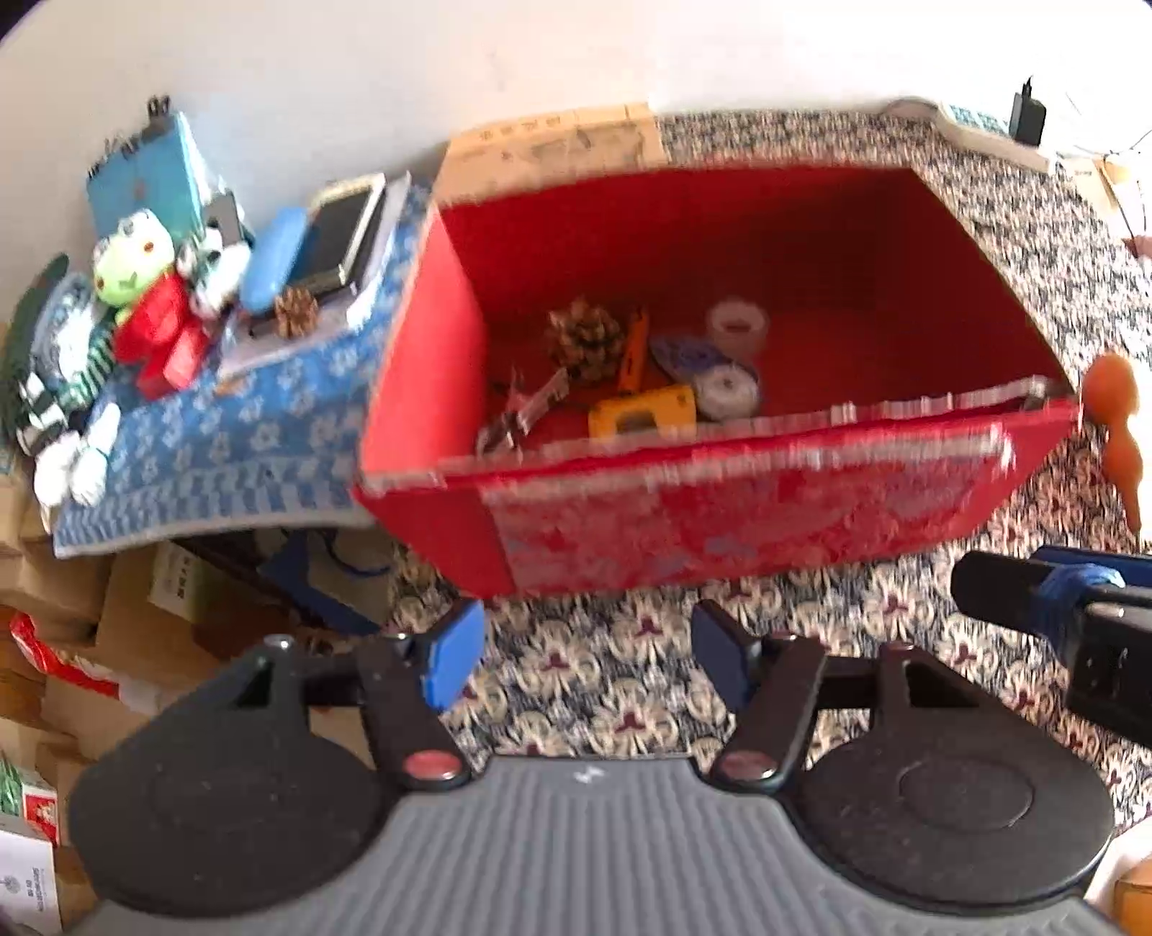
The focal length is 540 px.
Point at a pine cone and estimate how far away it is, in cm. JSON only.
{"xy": [584, 337], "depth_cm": 31.0}
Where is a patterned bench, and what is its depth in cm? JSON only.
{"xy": [610, 690], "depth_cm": 24.9}
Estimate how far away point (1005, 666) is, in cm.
21.0
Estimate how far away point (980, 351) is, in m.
0.214
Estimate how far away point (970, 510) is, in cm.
20.6
